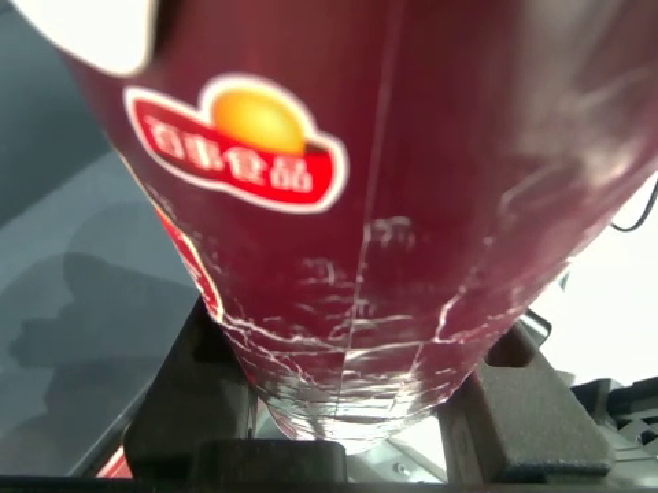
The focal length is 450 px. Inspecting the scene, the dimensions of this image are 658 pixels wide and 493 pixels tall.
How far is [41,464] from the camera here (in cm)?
19.7

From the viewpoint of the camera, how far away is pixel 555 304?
0.548 metres

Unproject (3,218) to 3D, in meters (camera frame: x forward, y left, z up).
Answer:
(0.248, 0.189, 0.016)

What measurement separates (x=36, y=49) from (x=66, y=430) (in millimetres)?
275

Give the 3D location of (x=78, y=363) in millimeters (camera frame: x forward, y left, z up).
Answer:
(223, 130, -61)

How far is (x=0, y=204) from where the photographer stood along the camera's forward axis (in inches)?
9.90

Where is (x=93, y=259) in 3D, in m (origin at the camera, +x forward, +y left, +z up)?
(0.253, 0.137, -0.008)

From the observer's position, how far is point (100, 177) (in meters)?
0.281

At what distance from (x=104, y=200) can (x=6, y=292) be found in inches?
3.03

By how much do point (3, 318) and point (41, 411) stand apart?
0.054 m

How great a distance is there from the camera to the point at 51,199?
0.263m

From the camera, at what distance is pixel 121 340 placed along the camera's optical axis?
0.236 metres

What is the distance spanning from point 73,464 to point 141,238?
0.418ft

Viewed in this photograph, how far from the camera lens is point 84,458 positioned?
0.672ft

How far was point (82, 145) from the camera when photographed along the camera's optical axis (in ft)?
0.946

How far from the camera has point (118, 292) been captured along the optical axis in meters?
0.249

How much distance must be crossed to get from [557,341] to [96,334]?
0.473 metres

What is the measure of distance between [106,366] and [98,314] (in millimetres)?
30
